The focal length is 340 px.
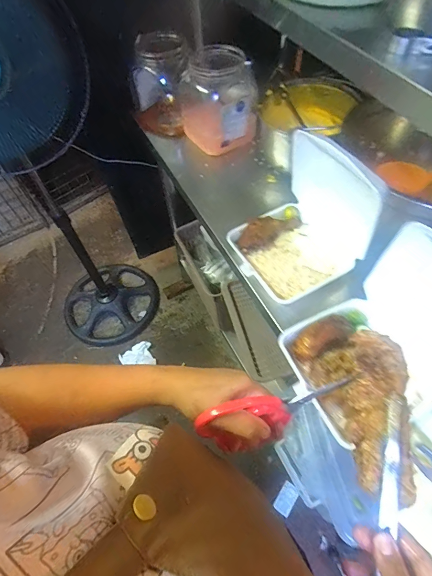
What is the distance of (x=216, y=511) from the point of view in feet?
0.803

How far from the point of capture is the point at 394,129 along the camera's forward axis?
61.0 centimetres

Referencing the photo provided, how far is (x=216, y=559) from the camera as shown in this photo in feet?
0.674

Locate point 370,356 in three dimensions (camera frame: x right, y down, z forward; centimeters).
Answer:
(15.1, 6.7, 33.8)

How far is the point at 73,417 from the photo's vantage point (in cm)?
33.5

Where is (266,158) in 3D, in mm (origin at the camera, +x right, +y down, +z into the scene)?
(115, -295, 787)

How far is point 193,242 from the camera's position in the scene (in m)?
1.218

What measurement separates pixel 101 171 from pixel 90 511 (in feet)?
5.797

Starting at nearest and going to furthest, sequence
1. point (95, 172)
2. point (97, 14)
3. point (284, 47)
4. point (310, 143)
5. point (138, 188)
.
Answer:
1. point (310, 143)
2. point (284, 47)
3. point (97, 14)
4. point (138, 188)
5. point (95, 172)

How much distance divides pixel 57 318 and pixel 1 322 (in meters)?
0.247

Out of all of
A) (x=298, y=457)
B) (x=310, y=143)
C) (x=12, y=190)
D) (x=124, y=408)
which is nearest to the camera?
(x=124, y=408)

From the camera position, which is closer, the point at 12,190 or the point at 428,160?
the point at 428,160

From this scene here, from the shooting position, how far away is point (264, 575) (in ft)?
0.705

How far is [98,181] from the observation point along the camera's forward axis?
1.768 metres

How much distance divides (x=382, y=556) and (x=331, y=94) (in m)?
0.800

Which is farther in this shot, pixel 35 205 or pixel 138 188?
pixel 35 205

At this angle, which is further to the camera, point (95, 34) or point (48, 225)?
point (48, 225)

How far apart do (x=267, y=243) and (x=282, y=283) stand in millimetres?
81

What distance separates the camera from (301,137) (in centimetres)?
54.5

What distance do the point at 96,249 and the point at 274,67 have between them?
1.116 m

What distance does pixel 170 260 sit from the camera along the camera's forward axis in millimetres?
1592

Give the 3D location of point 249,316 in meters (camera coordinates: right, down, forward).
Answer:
(0.089, 0.076, 0.916)

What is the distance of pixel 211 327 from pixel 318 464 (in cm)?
74.0
